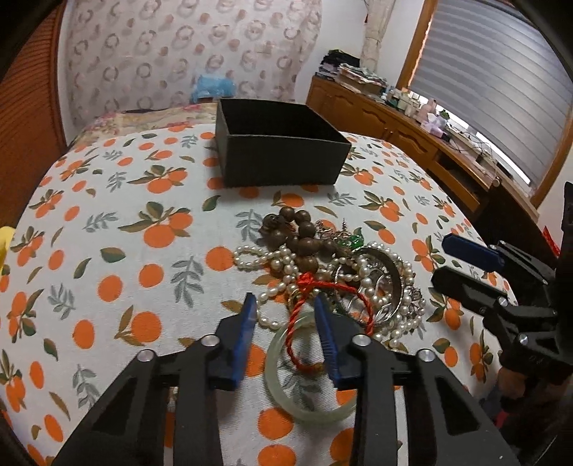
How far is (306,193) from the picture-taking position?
22.7 centimetres

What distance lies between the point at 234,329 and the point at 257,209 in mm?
126

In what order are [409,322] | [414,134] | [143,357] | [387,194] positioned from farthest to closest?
[414,134] > [387,194] > [409,322] > [143,357]

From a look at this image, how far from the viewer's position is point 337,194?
0.785 ft

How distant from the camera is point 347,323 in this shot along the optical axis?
0.091 metres

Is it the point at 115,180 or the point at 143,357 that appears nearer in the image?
the point at 143,357

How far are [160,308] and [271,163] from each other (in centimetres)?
15.5

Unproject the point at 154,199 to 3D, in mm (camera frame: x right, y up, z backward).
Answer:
(-122, 41, -176)

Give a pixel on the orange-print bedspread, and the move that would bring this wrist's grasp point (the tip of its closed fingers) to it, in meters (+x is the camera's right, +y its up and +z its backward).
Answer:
[125, 222], offset (-0.138, 0.053, -0.022)

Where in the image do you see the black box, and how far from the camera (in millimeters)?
(279, 158), 195 millimeters

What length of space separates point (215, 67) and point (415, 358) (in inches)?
86.05

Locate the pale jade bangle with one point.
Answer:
(304, 398)

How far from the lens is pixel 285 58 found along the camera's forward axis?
4.947 feet

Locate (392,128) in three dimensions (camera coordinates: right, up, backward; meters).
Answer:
(0.737, 0.796, -1.246)

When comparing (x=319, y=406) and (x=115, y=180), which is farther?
(x=115, y=180)

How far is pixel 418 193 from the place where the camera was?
305mm

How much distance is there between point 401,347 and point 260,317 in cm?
10.9

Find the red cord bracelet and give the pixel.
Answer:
(304, 312)

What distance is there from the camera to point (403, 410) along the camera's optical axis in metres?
0.105

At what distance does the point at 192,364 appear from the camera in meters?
0.064

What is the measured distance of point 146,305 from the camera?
118mm
